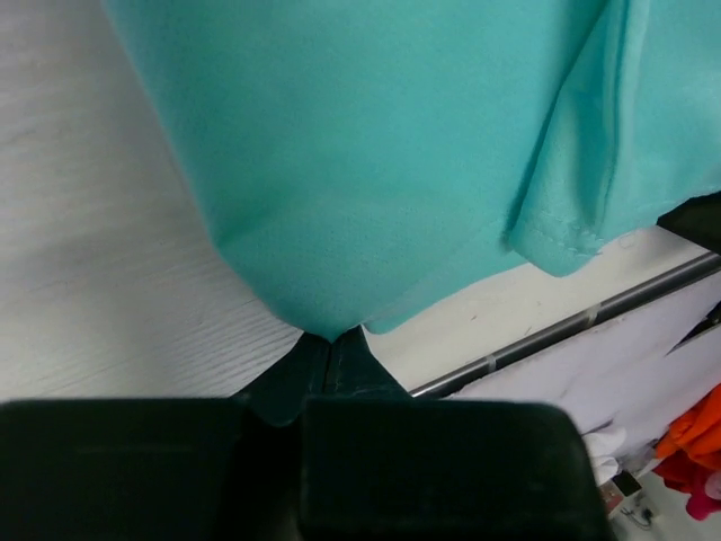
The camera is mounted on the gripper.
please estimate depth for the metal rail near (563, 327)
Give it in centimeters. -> Depth: 23.2 centimeters.
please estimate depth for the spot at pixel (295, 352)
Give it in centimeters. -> Depth: 10.6 centimeters.
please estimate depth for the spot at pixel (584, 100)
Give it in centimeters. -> Depth: 12.4 centimeters.
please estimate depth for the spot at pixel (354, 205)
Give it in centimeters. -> Depth: 12.2 centimeters.
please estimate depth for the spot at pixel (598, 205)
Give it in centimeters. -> Depth: 13.9 centimeters.
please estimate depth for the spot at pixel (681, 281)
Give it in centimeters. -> Depth: 25.4 centimeters.
